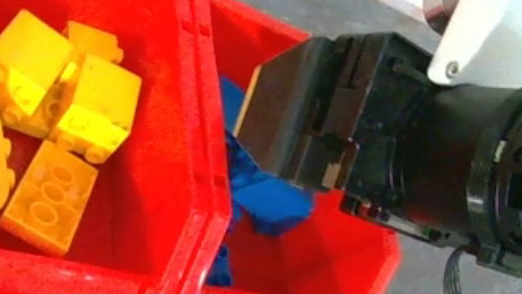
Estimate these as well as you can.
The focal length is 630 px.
Could you tell me whether the yellow brick at pixel (45, 208) would fit into a gap 0.02 metres wide?
[A] No [B] Yes
Answer: A
Estimate the distance between the camera and the yellow brick at pixel (45, 208).
[A] 0.572 metres [B] 0.288 metres
Answer: B
